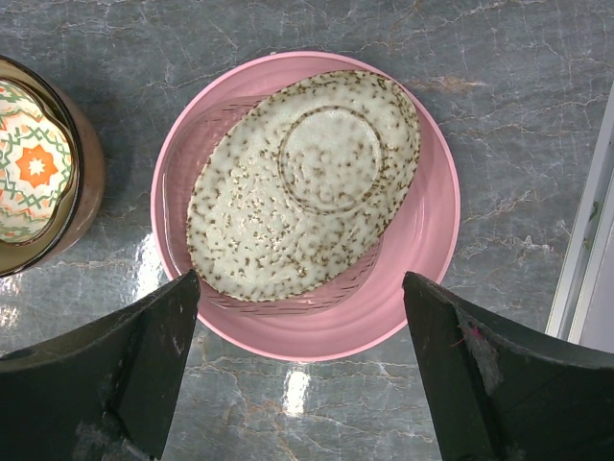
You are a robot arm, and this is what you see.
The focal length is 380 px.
camera to the surface at [197, 129] distance pls
Use millimetres. Spell it out.
two hundred forty-seven millimetres
distance camera the surface at [572, 325]
Use millimetres. Spell it out.
two hundred sixty-seven millimetres
Estimate the depth separation of the surface at [512, 300] relative to the surface at [525, 342]. Use millimetres. Spell it out.
one hundred eighty-seven millimetres
